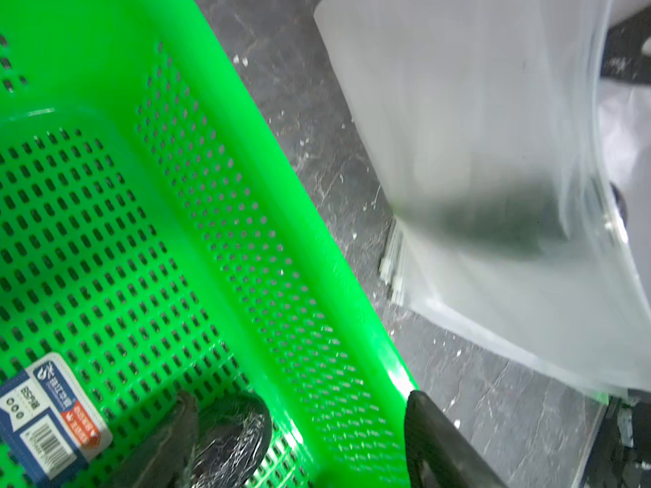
For this image, determine the depth of pixel (265,131).
a) 9.2 inches
b) 5.6 inches
b

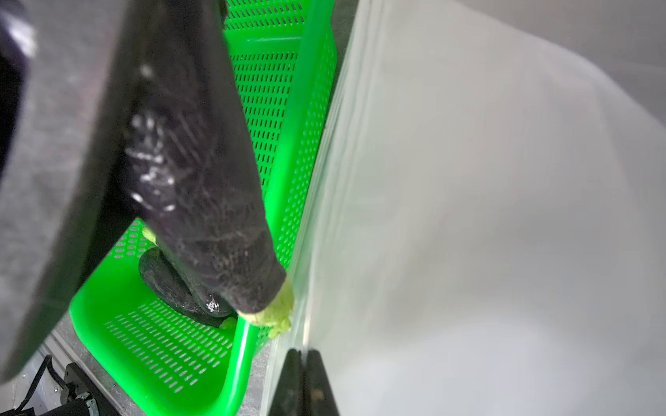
For this image, determine the depth of pixel (291,175).
a) 3.3 inches
b) 6.4 inches
b

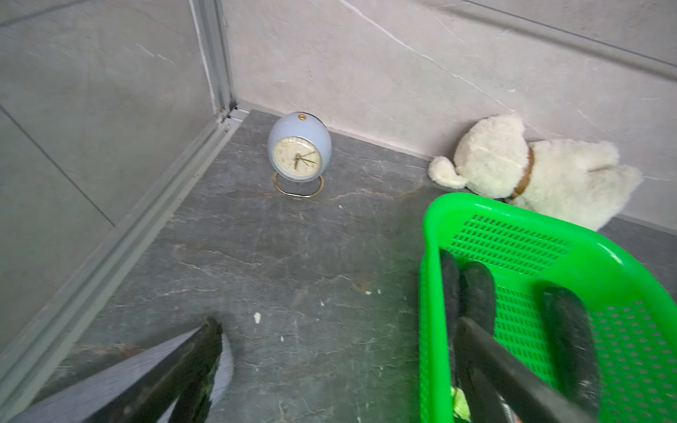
For this image, determine the depth of pixel (461,157).
a) 15.8 inches
b) 8.1 inches
a

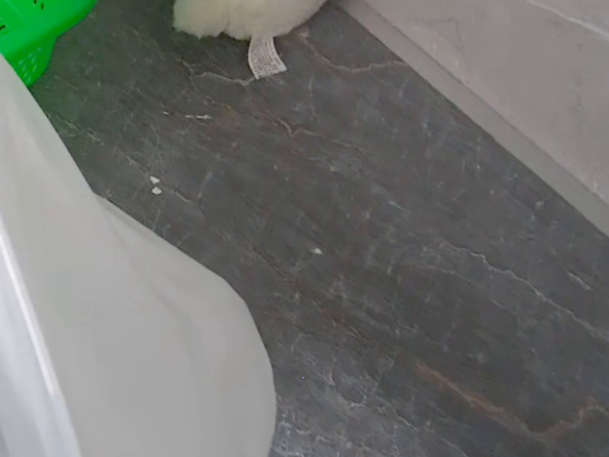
For this image, determine the depth of pixel (478,159).
a) 18.6 inches
b) 81.3 inches
c) 38.9 inches
a

